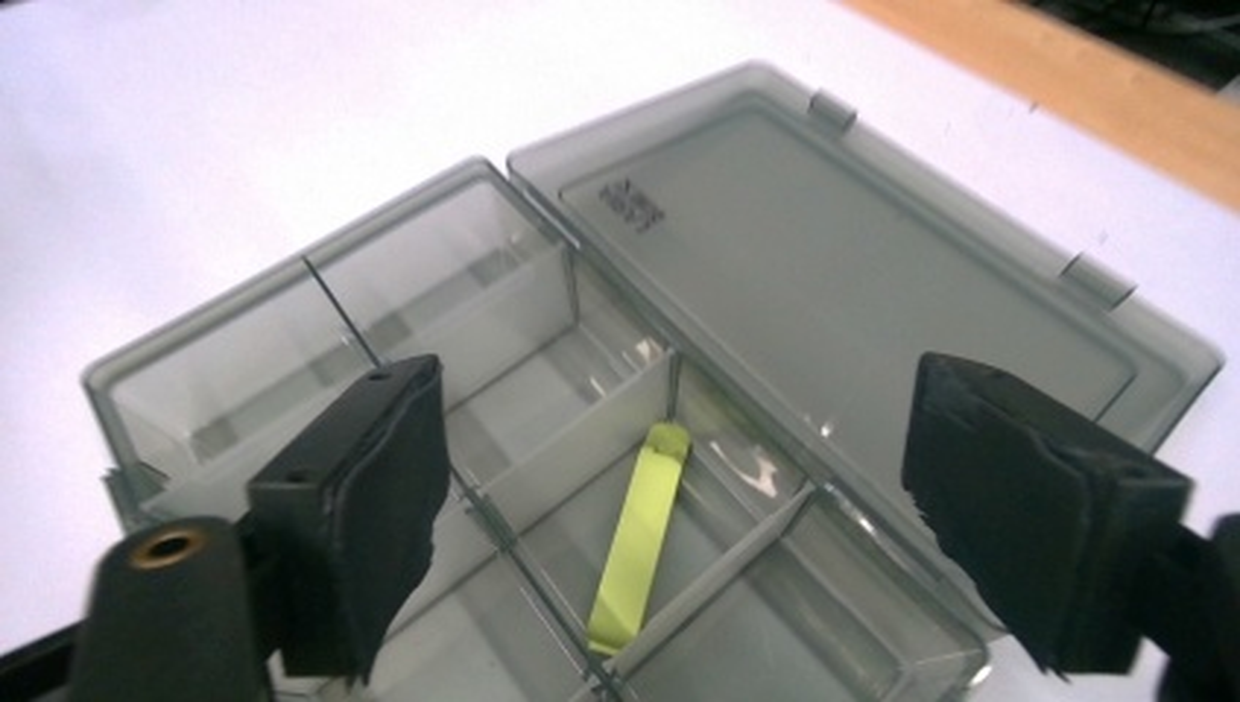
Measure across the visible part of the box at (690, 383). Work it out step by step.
Actual size ≈ 32.7 cm
Opposite edges: (86, 383), (1206, 383)
Size in pixels = 1206 − 86 = 1120 px
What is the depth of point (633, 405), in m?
0.17
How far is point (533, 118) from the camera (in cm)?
28.3
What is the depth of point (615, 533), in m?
0.18
